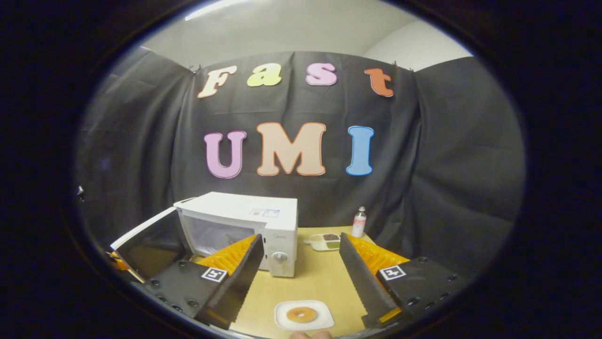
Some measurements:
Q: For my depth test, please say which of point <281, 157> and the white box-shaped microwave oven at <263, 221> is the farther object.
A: point <281, 157>
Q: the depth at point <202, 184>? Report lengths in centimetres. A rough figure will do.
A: approx. 82 centimetres
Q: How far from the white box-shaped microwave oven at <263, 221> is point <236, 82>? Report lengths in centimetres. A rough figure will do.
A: approx. 96 centimetres
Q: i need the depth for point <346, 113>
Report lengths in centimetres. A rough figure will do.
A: approx. 79 centimetres
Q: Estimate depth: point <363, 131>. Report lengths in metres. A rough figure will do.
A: approx. 0.81 metres
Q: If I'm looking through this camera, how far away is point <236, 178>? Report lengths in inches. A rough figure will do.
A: approx. 32 inches
